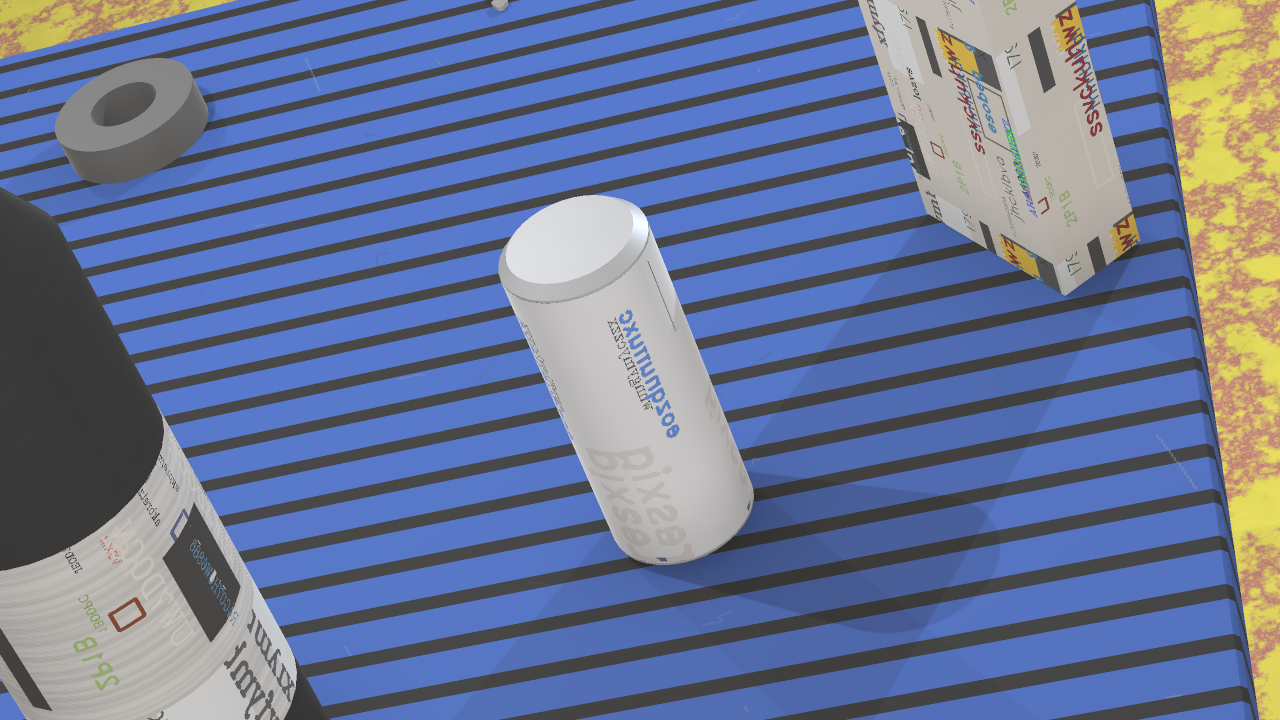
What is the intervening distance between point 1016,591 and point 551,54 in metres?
0.428

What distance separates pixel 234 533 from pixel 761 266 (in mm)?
229

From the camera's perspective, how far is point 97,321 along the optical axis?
0.972 meters

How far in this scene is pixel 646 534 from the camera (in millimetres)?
1106

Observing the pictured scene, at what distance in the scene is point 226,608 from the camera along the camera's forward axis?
3.381ft

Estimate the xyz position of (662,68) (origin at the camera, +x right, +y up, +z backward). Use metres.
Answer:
(0.010, 0.125, -1.355)

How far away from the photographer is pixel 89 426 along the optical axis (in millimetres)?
965

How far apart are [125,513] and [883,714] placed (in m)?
0.255

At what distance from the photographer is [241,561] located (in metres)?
1.053

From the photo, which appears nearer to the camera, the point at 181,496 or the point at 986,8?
the point at 181,496

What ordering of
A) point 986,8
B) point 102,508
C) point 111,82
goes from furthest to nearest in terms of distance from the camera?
point 111,82, point 986,8, point 102,508

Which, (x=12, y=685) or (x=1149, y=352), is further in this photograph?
(x=1149, y=352)

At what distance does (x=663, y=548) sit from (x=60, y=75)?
0.531 metres

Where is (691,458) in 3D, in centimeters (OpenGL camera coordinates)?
(1.8, -3.4, -108.8)

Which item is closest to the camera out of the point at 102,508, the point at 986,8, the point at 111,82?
the point at 102,508

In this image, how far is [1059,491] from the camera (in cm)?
108.7

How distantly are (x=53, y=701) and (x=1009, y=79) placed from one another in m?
0.389

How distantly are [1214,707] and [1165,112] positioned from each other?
0.315 m

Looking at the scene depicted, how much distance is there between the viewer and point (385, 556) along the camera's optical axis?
1.171 meters

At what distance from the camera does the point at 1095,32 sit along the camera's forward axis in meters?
1.279

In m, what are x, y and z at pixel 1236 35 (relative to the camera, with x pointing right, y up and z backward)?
(0.469, 0.255, -2.480)

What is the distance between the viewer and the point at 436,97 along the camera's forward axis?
4.570 ft
